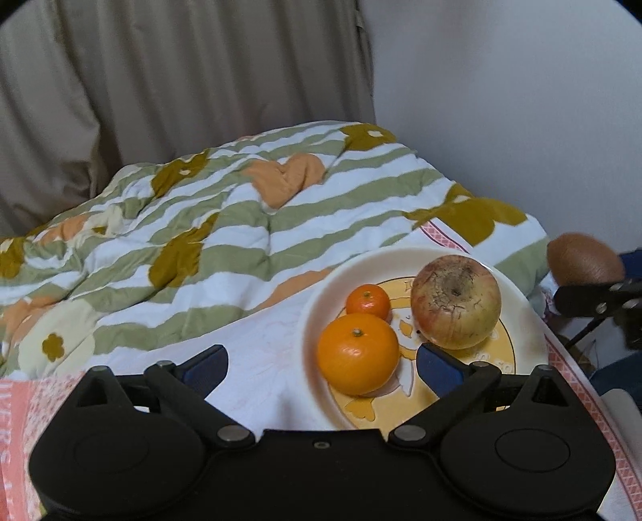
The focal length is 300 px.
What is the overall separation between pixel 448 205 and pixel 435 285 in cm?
38.9

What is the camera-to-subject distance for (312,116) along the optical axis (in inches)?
49.18

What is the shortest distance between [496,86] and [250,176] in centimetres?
70.1

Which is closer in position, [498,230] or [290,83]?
[498,230]

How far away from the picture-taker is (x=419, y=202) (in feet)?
2.187

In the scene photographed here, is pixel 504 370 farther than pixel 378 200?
No

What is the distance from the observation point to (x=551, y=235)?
613 millimetres

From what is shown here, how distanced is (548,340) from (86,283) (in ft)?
2.957

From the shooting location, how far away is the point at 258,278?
0.551 m

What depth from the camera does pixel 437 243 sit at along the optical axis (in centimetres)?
32.5

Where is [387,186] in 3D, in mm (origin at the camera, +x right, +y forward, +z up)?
(162, 712, 232)

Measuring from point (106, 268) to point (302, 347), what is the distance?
676 mm

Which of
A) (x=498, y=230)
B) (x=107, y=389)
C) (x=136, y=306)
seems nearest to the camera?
(x=107, y=389)

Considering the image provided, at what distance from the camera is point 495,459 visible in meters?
0.047

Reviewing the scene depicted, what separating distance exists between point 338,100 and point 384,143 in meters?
0.529

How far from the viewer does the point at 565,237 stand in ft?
0.448

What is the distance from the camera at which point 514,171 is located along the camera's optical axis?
0.653 m

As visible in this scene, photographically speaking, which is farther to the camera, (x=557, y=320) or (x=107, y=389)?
(x=557, y=320)

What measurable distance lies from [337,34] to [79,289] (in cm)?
131.5

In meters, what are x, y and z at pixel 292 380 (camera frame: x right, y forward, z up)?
(-0.024, 0.233, -0.083)

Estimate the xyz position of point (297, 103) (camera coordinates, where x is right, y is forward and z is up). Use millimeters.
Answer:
(-110, 1166, 780)

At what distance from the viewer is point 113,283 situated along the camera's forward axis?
1.889 ft

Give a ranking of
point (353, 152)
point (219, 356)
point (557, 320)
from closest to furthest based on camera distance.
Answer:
point (219, 356), point (557, 320), point (353, 152)
